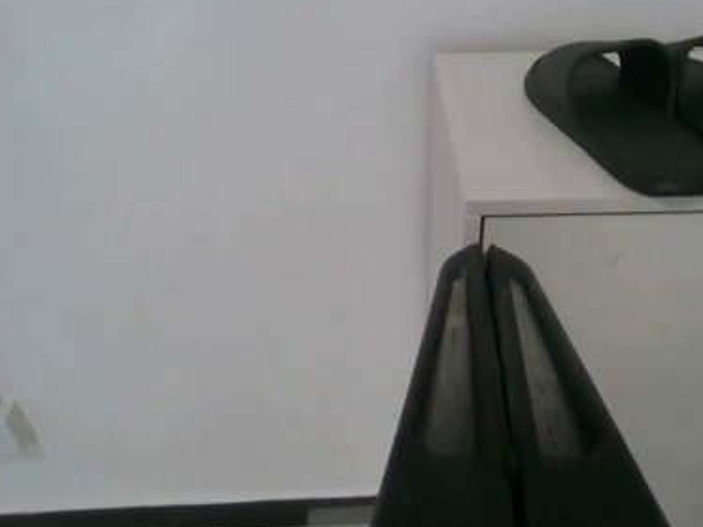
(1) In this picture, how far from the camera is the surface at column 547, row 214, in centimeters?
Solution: Approximately 31.1 cm
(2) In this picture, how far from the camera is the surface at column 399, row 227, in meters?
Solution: Approximately 0.628 m
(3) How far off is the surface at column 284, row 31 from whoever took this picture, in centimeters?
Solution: Approximately 53.1 cm
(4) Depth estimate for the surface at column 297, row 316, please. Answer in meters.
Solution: Approximately 0.697 m
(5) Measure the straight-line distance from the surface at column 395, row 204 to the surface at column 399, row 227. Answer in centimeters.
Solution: Approximately 2.6 cm
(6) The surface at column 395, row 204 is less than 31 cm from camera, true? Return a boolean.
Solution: False
